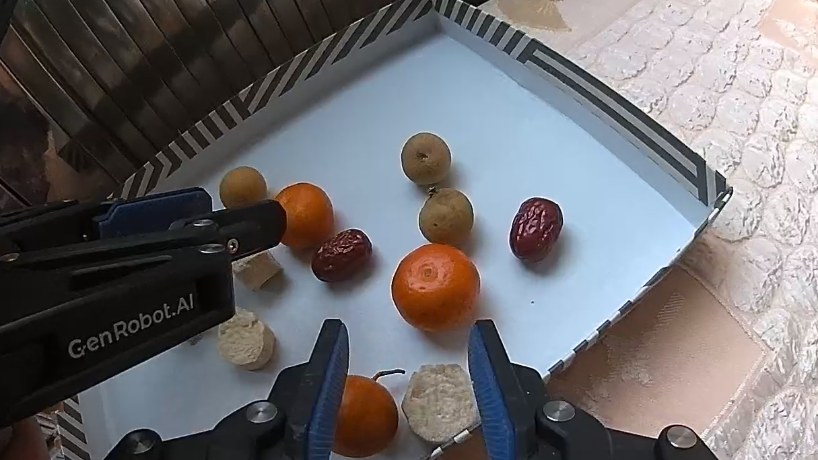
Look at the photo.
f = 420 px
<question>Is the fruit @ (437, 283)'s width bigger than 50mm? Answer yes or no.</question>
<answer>no</answer>
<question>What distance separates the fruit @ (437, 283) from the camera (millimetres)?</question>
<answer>149mm</answer>
